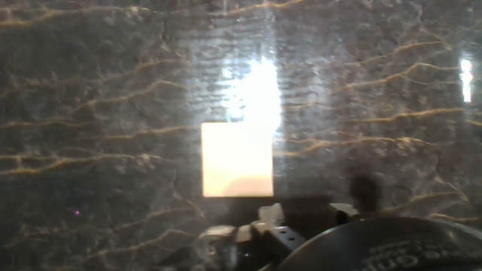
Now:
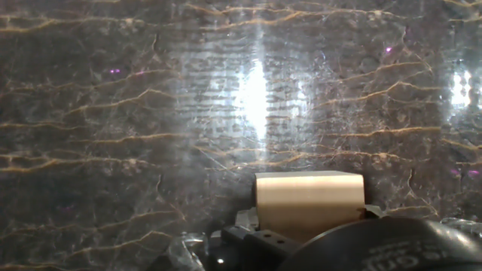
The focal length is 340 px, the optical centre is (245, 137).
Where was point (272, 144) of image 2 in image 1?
[290, 134]
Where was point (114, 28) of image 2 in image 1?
[120, 17]
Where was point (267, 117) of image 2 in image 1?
[283, 105]
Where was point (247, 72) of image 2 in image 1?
[260, 59]
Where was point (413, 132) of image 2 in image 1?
[437, 114]
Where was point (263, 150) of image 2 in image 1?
[281, 140]
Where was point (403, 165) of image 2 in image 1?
[427, 150]
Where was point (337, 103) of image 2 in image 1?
[356, 87]
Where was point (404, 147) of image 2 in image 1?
[427, 130]
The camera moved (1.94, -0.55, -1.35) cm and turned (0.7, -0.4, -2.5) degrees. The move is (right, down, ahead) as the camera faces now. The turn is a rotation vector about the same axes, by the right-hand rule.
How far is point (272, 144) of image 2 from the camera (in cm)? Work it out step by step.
In image 1: (290, 134)
Lens distortion: small
With the camera's turn undone = (290, 134) rotated by (-0.7, 0.4, 2.5) degrees = (292, 140)
Parallax in x = 292 - 272 = 20 px
Pixels from centre = 292 - 245 = 47 px
Depth = (focal length · move right - pixels from centre · move ahead) / parallax = (340 · 1.94 - 47 · (-1.35)) / 20 = (659.6 - (-63.45)) / 20 = 723.05 / 20 = 36.2 cm
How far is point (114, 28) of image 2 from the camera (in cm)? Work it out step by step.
In image 1: (120, 17)
Lens distortion: small
With the camera's turn undone = (120, 17) rotated by (-0.7, 0.4, 2.5) degrees = (128, 17)
Parallax in x = 128 - 114 = 14 px
Pixels from centre = 128 - 245 = -117 px
Depth = (focal length · move right - pixels from centre · move ahead) / parallax = (340 · 1.94 - (-117) · (-1.35)) / 14 = (659.6 - 157.95) / 14 = 501.65 / 14 = 35.8 cm
